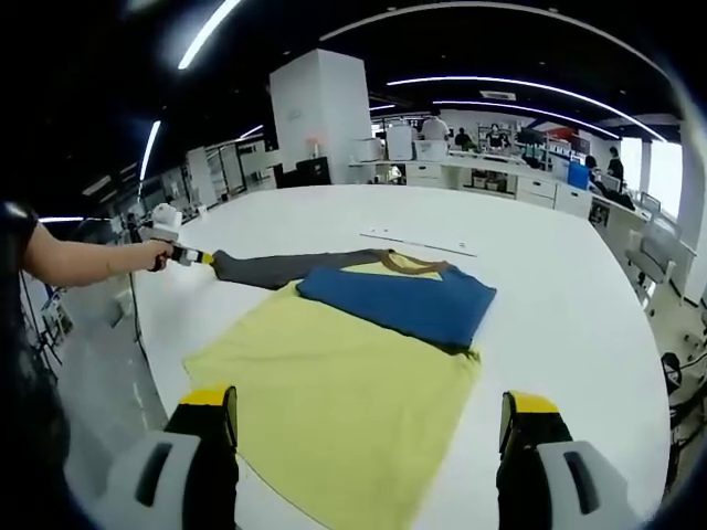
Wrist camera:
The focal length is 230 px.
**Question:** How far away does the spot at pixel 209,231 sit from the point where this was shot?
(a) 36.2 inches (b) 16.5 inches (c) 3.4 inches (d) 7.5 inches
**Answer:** a

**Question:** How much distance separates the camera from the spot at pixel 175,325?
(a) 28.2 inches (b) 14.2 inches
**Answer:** b

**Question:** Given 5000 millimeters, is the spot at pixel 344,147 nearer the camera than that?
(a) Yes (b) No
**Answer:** a

